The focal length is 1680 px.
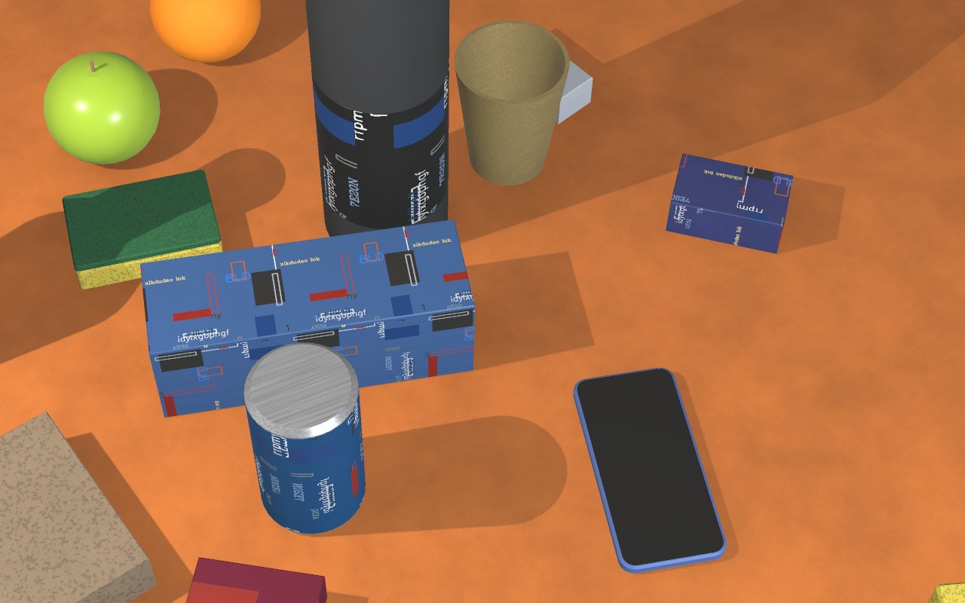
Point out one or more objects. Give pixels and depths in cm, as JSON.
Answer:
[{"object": "box", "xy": [729, 203], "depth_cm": 116.9}]

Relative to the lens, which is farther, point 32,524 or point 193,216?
point 193,216

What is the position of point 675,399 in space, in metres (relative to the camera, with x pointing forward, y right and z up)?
(1.102, 0.126, -0.065)

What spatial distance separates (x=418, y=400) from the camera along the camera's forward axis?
3.631 feet

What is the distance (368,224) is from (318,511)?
0.216 metres

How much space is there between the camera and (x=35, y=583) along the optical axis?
983 mm

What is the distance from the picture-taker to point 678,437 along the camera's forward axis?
3.558 feet

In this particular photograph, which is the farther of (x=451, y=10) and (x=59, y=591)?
(x=451, y=10)

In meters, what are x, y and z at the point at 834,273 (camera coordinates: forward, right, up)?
(1.176, 0.246, 0.019)

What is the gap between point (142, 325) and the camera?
1.138 m

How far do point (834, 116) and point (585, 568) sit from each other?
43.0cm

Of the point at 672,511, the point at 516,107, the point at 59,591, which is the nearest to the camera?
the point at 59,591

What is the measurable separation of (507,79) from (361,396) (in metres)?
0.264

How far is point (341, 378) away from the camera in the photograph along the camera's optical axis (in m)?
0.970

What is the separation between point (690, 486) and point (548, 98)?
28.0 centimetres

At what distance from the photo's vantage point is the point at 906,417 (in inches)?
43.58

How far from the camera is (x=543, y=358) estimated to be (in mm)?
1129

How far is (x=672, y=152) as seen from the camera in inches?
48.79
